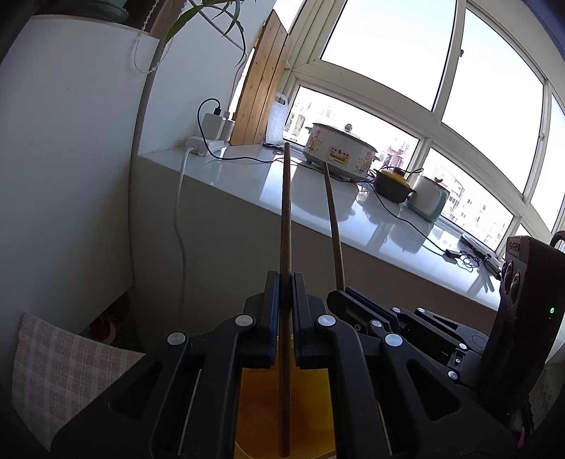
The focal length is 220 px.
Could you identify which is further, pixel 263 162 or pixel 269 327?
pixel 263 162

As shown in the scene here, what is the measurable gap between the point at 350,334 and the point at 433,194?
83.1 centimetres

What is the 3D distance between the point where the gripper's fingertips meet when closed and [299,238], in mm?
150

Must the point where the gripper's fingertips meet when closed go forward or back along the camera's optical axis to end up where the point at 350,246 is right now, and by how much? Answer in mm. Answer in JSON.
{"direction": "forward", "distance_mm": 139}

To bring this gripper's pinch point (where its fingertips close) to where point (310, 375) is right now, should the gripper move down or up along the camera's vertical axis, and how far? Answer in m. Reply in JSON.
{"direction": "down", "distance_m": 0.142}

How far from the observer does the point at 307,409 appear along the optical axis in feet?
0.685

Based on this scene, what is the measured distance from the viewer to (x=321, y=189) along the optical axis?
48.4 centimetres

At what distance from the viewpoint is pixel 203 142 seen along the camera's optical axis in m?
0.383

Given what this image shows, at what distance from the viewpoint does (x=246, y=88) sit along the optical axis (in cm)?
50.9

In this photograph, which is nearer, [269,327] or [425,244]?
[269,327]

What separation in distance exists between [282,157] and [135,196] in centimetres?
47.5

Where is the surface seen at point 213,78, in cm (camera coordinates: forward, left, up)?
(38.0, 15.0, 31.1)

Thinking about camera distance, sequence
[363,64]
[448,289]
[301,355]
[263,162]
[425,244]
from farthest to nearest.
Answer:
[363,64] > [263,162] > [425,244] > [448,289] > [301,355]

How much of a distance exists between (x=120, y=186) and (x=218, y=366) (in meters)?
0.368

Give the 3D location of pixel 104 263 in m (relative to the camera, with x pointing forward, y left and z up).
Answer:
(0.304, 0.338, -0.077)

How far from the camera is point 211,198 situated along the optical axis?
287mm

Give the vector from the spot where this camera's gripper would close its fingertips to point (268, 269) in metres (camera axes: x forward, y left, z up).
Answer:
(0.173, 0.020, -0.031)

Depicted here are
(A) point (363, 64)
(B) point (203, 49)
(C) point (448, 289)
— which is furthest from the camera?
(A) point (363, 64)

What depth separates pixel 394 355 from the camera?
5.6cm

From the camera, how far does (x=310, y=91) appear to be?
87.5 centimetres

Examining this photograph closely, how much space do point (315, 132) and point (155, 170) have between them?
559 mm

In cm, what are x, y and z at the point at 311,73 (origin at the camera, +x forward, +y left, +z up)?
(79.4, -12.8, 65.8)

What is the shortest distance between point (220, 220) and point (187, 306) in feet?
0.698

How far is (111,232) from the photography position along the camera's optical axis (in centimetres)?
30.8

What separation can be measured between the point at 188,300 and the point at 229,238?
17.9 centimetres

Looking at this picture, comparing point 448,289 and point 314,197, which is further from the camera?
point 314,197

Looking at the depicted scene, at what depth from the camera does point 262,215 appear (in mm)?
279
